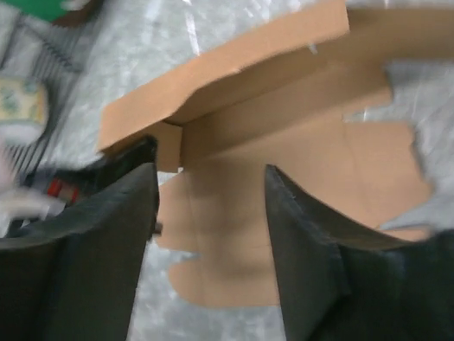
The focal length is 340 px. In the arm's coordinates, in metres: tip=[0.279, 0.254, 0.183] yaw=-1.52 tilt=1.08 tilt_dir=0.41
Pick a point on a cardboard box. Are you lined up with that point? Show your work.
Cardboard box: pixel (262, 99)
Where the gripper would land, going straight down: (325, 169)
Error right in the picture: about -0.057 m
Error up in the picture: about 0.066 m
Picture right, in the arm's axes = (cos(yaw), sin(yaw)) = (cos(-1.52), sin(-1.52)) = (0.051, -0.999)
Picture up, in the arm's axes = (-sin(yaw), cos(yaw)) = (0.999, 0.051)
Move = error right * picture right + error up * picture up = -0.057 * (0.051, -0.999) + 0.066 * (0.999, 0.051) = (0.063, 0.060) m
Goal = tip + move = (0.279, 0.254) + (0.063, 0.060) = (0.342, 0.314) m
Distance to move = sqrt(0.063^2 + 0.060^2) = 0.087 m
Lined up (within 0.02 m)? 0.087 >= 0.02, so no
